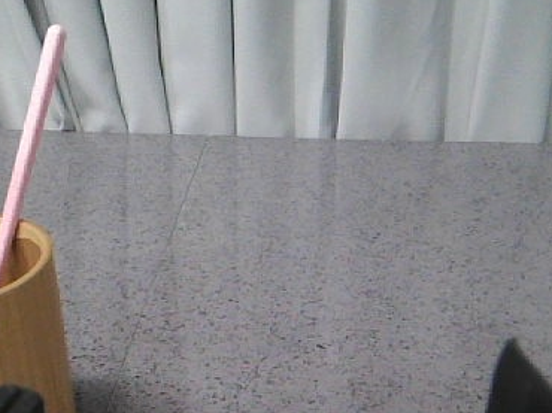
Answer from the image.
Does the point at (23, 376) or the point at (385, 3) sit farther from the camera?
(A) the point at (385, 3) (B) the point at (23, 376)
A
As seen in the photo, which lies farther from the camera: the point at (239, 103) or the point at (437, 282)?
(A) the point at (437, 282) (B) the point at (239, 103)
B
Is it the point at (181, 15) or the point at (402, 233) that's closer to the camera?
(A) the point at (402, 233) (B) the point at (181, 15)
A
what is distance between the point at (402, 233) and the point at (109, 181)
(A) 10.9 inches (B) 20.8 inches (C) 39.5 inches
A
What depth would a depth sensor at the camera report for the point at (109, 181)?
(A) 52.7 inches (B) 14.1 inches (C) 7.3 inches (D) 27.2 inches
D
